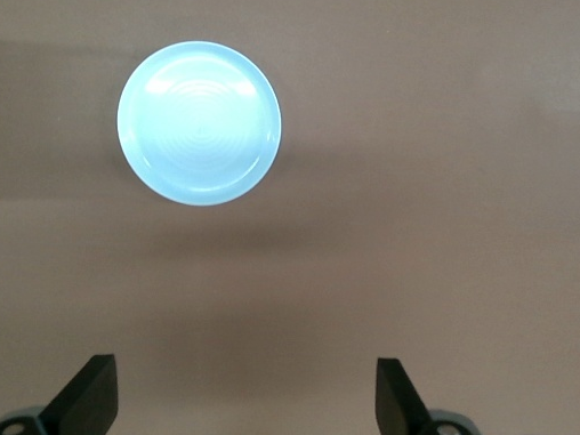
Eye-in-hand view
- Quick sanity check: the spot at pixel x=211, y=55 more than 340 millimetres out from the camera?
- yep
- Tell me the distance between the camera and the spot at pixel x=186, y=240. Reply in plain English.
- The spot at pixel x=186, y=240 lies at roughly 554 millimetres from the camera.
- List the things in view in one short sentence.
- A pale blue plate on a brownish surface, and two black gripper fingers.
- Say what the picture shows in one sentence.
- A round, pale blue plate sits on a plain brownish surface, with two dark gripper fingers reaching in from the bottom edge.
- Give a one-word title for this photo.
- Plate
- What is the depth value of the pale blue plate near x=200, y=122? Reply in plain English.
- By my estimate, the pale blue plate near x=200, y=122 is 516 millimetres from the camera.
